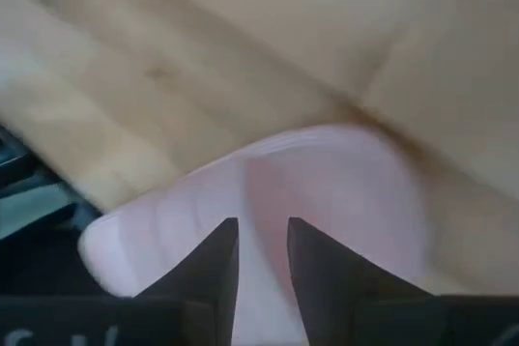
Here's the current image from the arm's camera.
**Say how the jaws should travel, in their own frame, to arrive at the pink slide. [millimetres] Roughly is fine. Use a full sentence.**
I can touch the pink slide with my fingertips by moving 30 millimeters right, 2 millimeters up and 47 millimeters forward.

